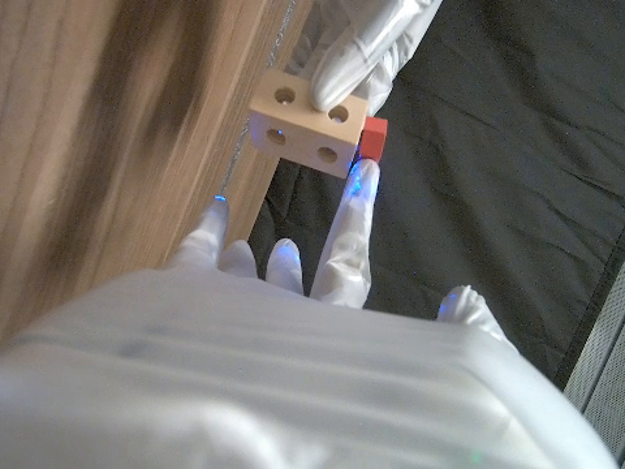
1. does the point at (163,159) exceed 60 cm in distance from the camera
No.
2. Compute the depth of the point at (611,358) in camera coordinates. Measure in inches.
Approx. 44.7 in.
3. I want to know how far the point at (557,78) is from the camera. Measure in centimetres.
Approx. 67.5 cm.
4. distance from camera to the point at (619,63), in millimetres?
Approx. 670 mm.
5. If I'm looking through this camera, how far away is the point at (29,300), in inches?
Approx. 7.5 in.
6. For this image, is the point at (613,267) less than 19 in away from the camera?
No.
